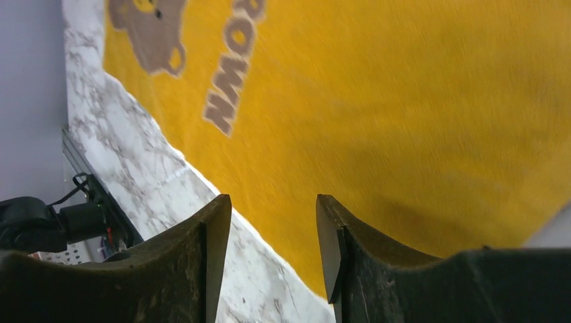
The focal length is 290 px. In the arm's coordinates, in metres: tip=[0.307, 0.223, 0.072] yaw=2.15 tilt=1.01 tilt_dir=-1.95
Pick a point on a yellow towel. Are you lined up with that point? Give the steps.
Yellow towel: pixel (387, 103)
Spot straight below the gripper: (330, 185)
Gap right in the picture ≈ 0.037 m
Gap up in the picture ≈ 0.049 m
Picture right, in the arm's axes = (cos(yaw), sin(yaw)) = (cos(2.15), sin(2.15)) = (-0.547, 0.837)
Picture up, in the arm's axes = (-sin(yaw), cos(yaw)) = (-0.837, -0.547)
Move = gap right × picture right + gap up × picture up = 0.037 × (-0.547, 0.837) + 0.049 × (-0.837, -0.547) = (-0.061, 0.004) m
New position = tip + move = (0.307, 0.223) + (-0.061, 0.004) = (0.246, 0.227) m
Distance to move = √((-0.061)² + 0.004²) = 0.061 m
Lined up (within 0.02 m)? 0.061 ≥ 0.02, so no
